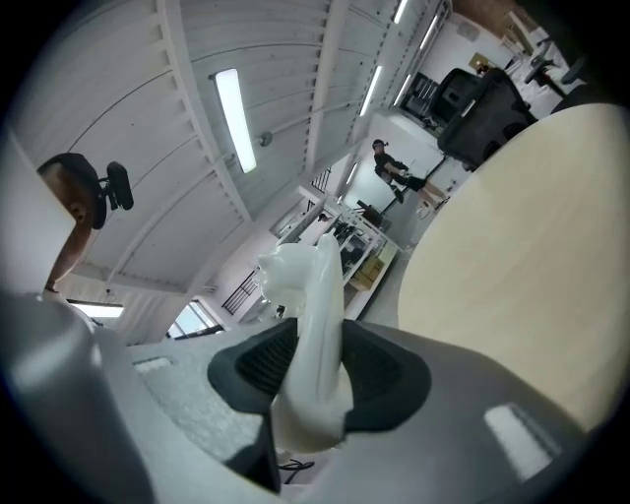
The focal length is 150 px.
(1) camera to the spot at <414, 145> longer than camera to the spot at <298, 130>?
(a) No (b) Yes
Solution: (b) Yes
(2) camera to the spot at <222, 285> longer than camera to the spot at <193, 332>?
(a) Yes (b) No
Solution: (a) Yes
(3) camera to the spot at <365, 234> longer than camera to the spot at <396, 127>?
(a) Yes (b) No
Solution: (b) No
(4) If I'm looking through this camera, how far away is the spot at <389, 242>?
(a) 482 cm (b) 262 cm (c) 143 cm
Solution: (b) 262 cm
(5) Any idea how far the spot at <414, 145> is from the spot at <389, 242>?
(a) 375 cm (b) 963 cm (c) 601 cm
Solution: (a) 375 cm
